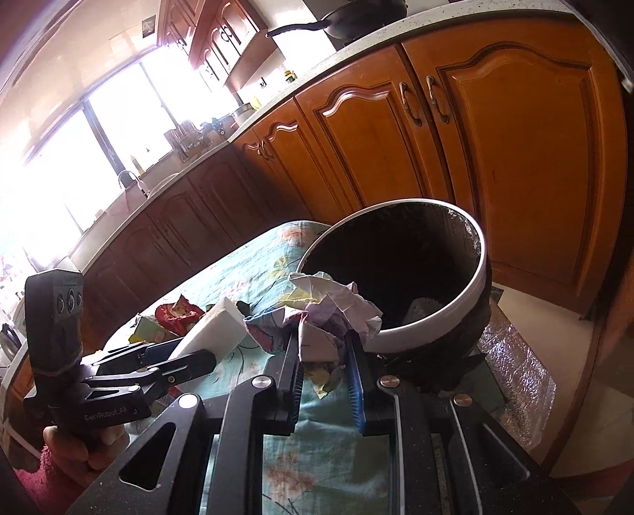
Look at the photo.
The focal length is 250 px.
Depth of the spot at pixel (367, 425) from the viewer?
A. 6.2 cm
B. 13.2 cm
A
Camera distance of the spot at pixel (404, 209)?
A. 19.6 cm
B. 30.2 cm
B
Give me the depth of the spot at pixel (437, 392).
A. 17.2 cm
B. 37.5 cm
A
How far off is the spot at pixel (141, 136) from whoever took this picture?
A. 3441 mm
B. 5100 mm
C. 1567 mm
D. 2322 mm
C
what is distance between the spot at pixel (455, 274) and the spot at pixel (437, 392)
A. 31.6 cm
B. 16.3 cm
B
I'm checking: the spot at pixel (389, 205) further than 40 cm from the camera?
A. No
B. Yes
A
